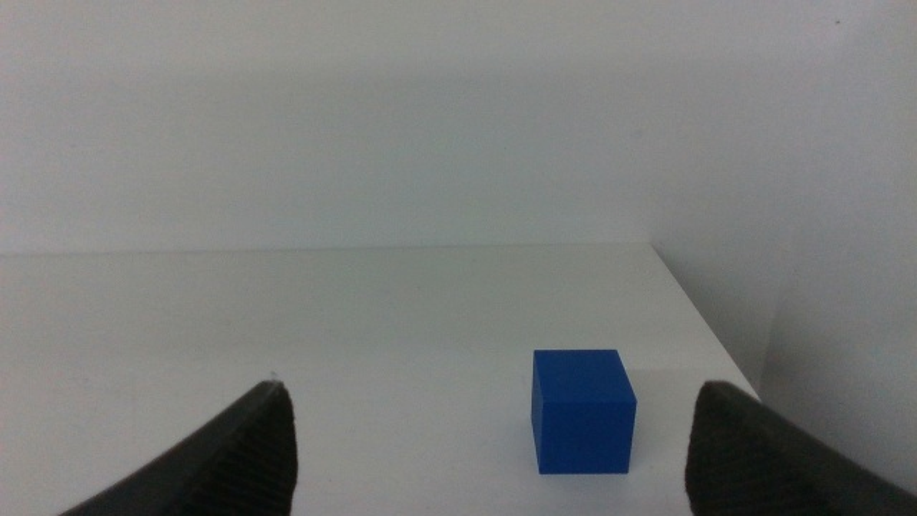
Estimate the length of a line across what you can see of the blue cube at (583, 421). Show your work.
True span: about 6.7 cm
Endpoints: (583, 350), (583, 472)
Span in pixels = 472 - 350 = 122 px
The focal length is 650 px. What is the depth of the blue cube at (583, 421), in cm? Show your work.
Distance from the camera = focal length * true span / span in pixels = 650 * 6.7 / 122 = 35.7 cm
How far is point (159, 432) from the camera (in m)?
0.403
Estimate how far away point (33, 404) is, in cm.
43.1
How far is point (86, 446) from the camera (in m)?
0.392
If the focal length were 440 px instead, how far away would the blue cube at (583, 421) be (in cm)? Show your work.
Distance from the camera = focal length * true span / span in pixels = 440 * 6.7 / 122 = 24.2 cm
